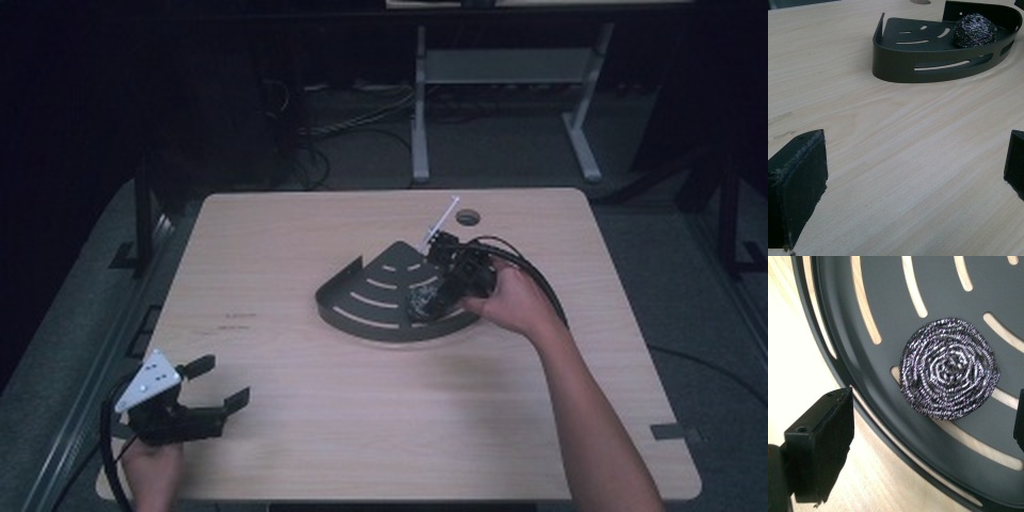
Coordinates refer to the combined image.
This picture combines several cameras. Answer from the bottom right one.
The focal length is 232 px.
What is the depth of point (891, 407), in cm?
16.9
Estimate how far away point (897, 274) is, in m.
0.18
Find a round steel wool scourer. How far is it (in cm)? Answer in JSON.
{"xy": [949, 375], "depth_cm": 13.2}
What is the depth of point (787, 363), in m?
0.18
